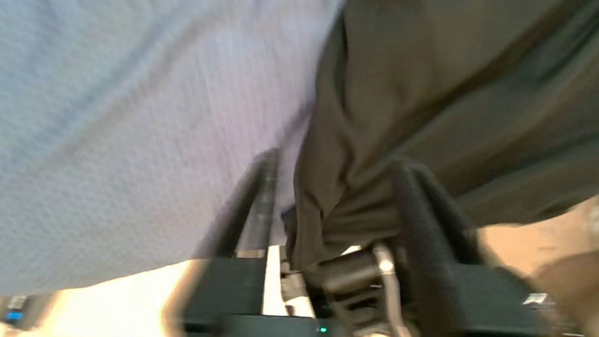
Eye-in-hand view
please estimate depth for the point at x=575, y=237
99.7 centimetres.
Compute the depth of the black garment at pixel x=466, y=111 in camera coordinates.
22.5 centimetres.
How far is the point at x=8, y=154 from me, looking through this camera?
21.6 centimetres.
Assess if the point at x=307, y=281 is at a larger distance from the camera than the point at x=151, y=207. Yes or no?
Yes.
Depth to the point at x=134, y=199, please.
24.7 centimetres.
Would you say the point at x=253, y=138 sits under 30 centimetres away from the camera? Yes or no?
Yes.
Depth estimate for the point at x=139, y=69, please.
21.5 centimetres.
